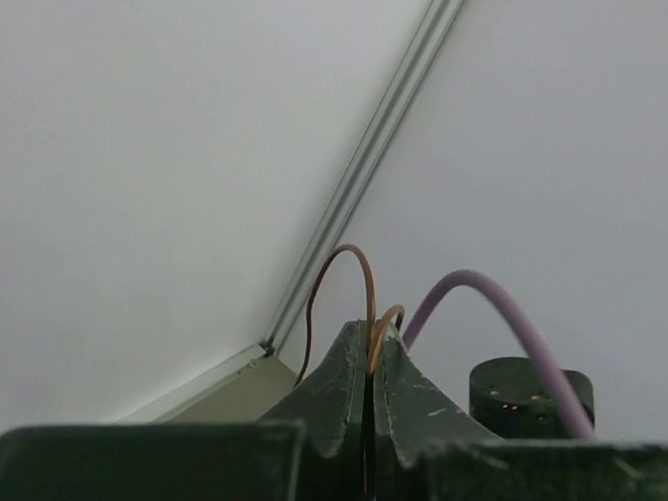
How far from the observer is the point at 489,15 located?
0.607 meters

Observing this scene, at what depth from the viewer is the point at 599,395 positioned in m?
0.634

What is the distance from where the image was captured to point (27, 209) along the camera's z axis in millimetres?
355

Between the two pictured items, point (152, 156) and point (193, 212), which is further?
point (193, 212)

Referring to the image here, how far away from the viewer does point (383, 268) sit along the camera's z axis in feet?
2.453

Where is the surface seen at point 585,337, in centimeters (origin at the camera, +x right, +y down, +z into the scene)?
(30.9, 10.7, 62.8)

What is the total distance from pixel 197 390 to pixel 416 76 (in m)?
0.488

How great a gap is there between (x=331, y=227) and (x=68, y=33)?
0.477m

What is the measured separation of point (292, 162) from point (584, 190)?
33.6 centimetres

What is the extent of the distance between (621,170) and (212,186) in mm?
439

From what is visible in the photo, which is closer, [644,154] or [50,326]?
[50,326]

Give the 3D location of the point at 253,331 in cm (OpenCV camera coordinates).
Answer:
(-12.1, 12.3, 80.5)

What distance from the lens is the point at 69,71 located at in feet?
1.056

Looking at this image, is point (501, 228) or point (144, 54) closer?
point (144, 54)

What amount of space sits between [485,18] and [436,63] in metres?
0.075

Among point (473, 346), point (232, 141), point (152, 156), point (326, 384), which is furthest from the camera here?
point (473, 346)

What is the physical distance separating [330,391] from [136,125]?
13.60 inches

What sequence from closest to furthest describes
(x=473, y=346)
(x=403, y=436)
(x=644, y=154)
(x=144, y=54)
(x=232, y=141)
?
(x=403, y=436) → (x=144, y=54) → (x=232, y=141) → (x=644, y=154) → (x=473, y=346)

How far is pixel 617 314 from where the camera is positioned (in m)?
0.604

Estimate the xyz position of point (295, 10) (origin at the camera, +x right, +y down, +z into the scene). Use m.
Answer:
(-0.032, -0.201, 0.451)

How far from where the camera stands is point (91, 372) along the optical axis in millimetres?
520

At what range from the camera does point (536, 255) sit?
63.8 cm

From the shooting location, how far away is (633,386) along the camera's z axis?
2.004 feet
